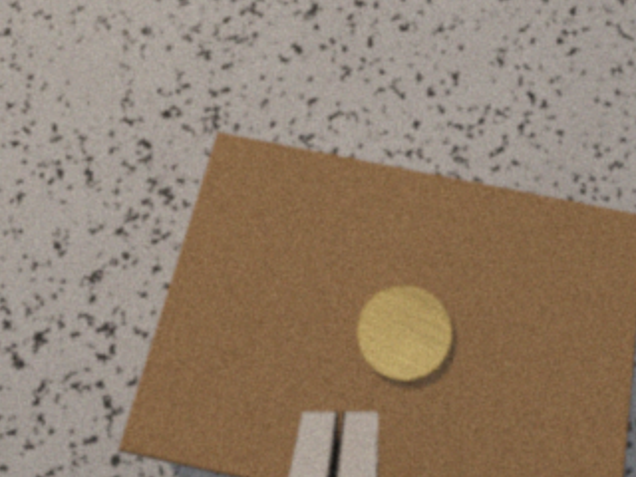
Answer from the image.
[request] Estimate the true distance between the box seen at (448, 430) and the coin seen at (404, 332).
a: 1.0 inches b: 0.2 inches c: 2.0 inches d: 0.5 inches
[reply] a
[request] which is deeper the box seen at (448, 430) or the spot at (479, 148)
a: the spot at (479, 148) b: the box seen at (448, 430)
[reply] a
[request] For this image, is the coin seen at (404, 332) less than 10 inches away from the camera?
a: No b: Yes
[reply] b
[request] Tell me how far into the scene the spot at (513, 154) sits, measured from the camera.
a: 7.5 inches b: 11.6 inches
[reply] a
[request] The spot at (114, 197) is how far from the camera?
a: 7.9 inches b: 11.3 inches
[reply] a
